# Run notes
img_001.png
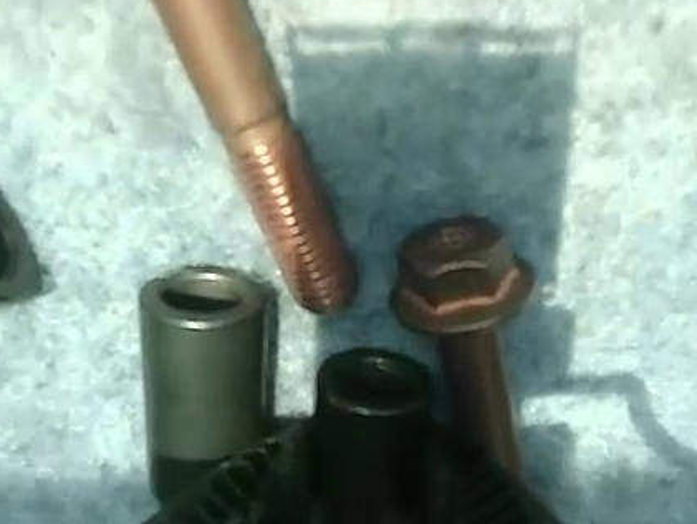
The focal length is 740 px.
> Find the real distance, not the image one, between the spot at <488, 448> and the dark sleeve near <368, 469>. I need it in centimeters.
Best guess: 2.0 centimetres.
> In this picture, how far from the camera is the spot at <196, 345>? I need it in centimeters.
Close to 10.1 centimetres.
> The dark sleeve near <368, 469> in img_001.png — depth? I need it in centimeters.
Depth: 10.7 centimetres.
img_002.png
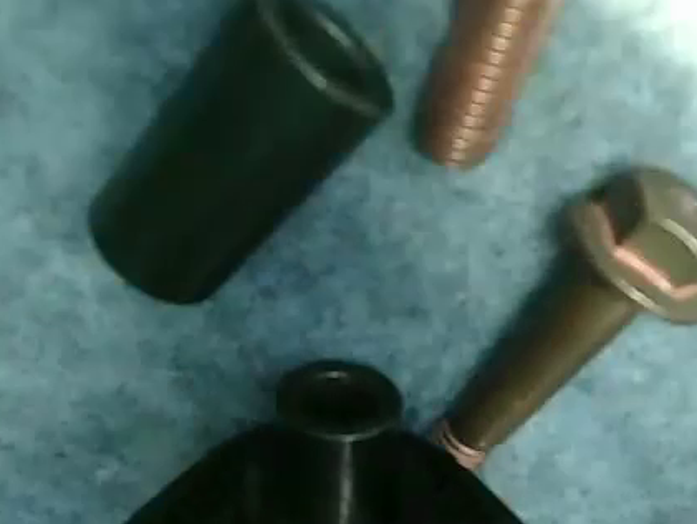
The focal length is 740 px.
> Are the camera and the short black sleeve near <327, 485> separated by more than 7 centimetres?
yes
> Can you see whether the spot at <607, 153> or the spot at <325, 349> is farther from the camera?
It's the spot at <325, 349>.
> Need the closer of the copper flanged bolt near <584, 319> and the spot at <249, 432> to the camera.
The copper flanged bolt near <584, 319> is closer to the camera.
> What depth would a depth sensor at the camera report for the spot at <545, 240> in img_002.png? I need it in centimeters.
9.8 centimetres, roughly.
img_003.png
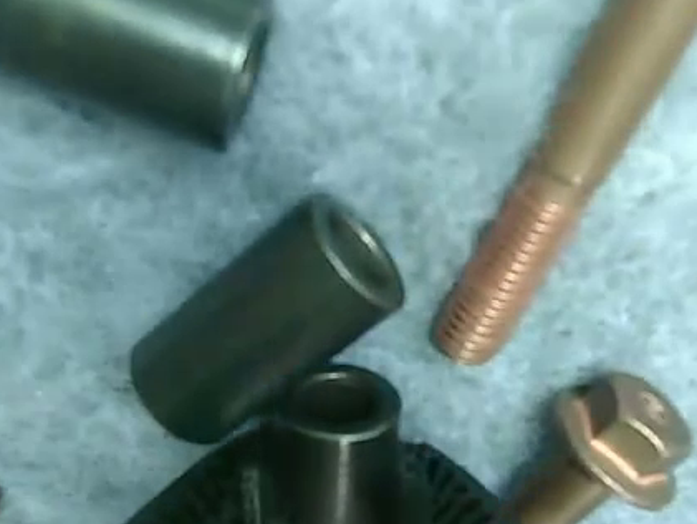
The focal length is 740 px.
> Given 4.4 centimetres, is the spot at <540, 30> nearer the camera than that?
no
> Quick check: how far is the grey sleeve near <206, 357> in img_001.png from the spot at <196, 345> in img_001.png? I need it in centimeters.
Somewhere around 0.2 centimetres.
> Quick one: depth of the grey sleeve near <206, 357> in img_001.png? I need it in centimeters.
Estimated at 10.1 centimetres.
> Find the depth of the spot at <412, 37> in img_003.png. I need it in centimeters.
8.9 centimetres or so.
